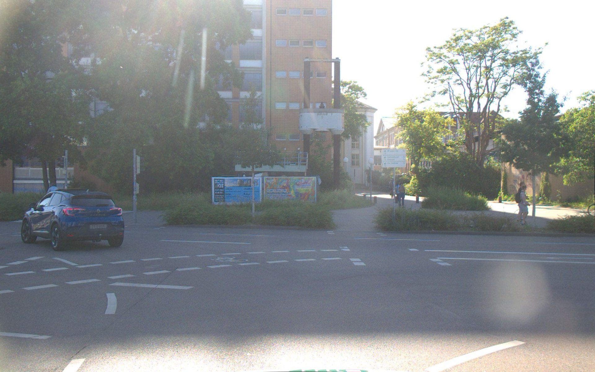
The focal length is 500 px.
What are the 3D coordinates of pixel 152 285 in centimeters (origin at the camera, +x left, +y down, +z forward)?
(253, 166, 847)

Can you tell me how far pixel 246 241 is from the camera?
53.3 ft

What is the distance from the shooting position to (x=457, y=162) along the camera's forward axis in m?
51.5

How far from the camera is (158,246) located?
14360 millimetres

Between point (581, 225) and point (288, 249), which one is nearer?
point (288, 249)

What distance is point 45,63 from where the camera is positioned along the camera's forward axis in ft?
106

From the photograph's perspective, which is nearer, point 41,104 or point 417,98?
point 41,104

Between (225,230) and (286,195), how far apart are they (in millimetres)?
11692

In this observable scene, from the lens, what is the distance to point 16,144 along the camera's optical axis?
124 ft

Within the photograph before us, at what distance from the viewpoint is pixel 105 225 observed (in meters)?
13.3

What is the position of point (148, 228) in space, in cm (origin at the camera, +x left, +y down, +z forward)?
(676, 190, 2197)

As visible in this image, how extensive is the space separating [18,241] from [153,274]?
880 cm

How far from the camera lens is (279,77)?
200 ft

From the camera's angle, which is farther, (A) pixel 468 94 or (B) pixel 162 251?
(A) pixel 468 94

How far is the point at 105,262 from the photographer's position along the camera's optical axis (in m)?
11.2

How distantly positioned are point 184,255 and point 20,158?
33.7 meters

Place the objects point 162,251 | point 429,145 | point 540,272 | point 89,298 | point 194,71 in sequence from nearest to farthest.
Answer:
point 89,298, point 540,272, point 162,251, point 194,71, point 429,145

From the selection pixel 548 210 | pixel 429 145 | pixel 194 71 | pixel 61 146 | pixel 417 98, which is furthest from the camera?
pixel 429 145

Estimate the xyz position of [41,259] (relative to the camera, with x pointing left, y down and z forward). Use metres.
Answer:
(6.10, 1.70, 11.70)

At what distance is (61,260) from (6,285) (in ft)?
10.4

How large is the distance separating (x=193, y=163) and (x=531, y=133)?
21907 millimetres

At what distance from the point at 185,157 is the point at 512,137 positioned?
21.9 m

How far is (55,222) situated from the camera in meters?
13.4
